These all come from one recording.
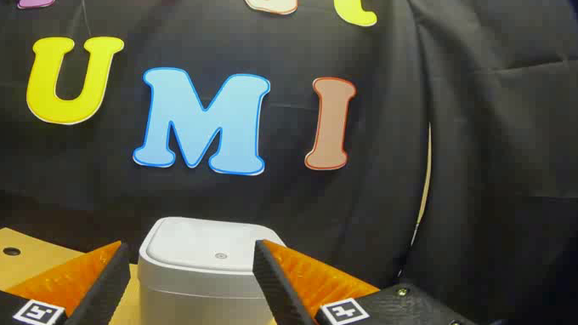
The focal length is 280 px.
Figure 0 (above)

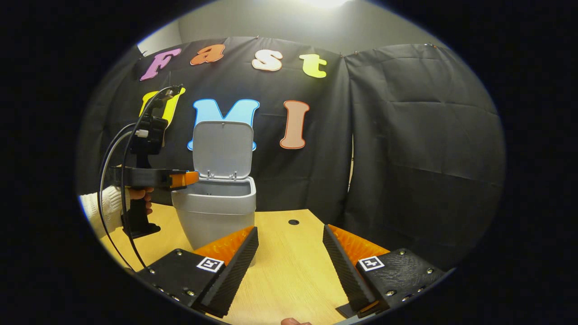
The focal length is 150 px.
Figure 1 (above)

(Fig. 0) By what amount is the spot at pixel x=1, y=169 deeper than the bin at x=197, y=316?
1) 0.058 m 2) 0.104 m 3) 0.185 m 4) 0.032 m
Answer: 3) 0.185 m
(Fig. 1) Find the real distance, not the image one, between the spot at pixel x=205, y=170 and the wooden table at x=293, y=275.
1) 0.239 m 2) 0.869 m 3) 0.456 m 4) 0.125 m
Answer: 3) 0.456 m
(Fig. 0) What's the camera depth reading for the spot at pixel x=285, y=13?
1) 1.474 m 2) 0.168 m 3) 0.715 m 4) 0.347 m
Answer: 3) 0.715 m
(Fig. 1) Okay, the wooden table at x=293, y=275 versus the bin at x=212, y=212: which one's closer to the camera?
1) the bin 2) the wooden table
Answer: 1) the bin
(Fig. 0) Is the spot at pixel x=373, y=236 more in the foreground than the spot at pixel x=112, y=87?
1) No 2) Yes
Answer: 1) No
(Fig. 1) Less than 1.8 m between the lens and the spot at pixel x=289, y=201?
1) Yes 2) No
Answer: 1) Yes
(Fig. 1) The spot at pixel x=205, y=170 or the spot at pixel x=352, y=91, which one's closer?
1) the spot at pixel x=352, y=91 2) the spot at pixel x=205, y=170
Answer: 2) the spot at pixel x=205, y=170
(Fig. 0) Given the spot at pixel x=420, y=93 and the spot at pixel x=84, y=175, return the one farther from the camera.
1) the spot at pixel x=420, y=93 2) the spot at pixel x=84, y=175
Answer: 1) the spot at pixel x=420, y=93
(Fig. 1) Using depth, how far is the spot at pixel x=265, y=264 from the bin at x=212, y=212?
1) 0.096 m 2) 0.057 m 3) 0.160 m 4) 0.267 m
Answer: 4) 0.267 m
